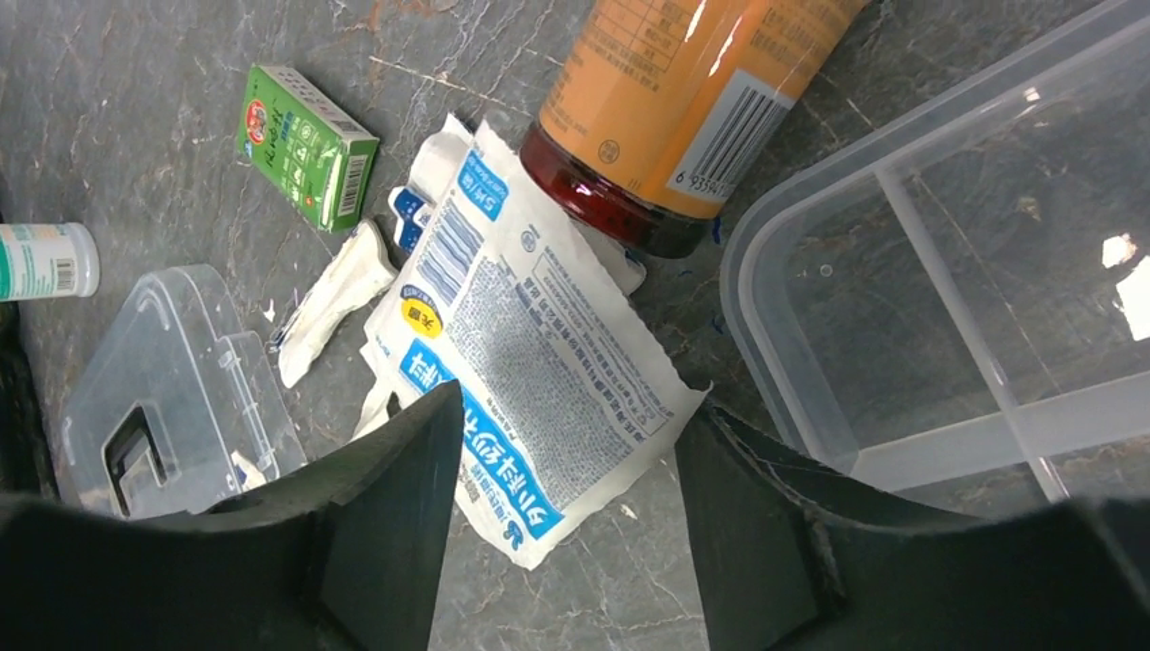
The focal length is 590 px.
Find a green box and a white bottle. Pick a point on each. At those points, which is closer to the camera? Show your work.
Green box: at (301, 139), depth ≈ 19.3 cm
White bottle: at (49, 258), depth ≈ 33.3 cm
Comparison: 19.3 < 33.3
Closer: green box
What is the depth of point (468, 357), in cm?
16.5
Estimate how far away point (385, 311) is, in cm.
18.7
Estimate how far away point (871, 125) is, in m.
0.121
